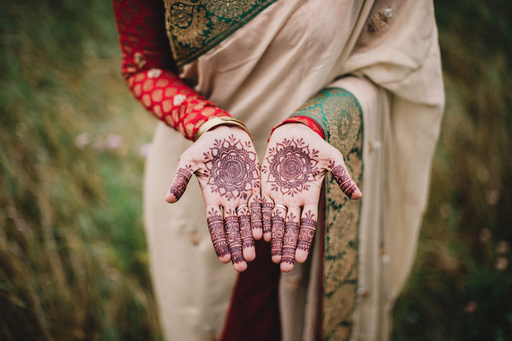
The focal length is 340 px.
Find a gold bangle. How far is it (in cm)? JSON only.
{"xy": [219, 123], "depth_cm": 43.8}
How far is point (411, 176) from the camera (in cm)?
65.3
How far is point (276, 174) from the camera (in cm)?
44.8
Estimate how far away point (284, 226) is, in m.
0.419
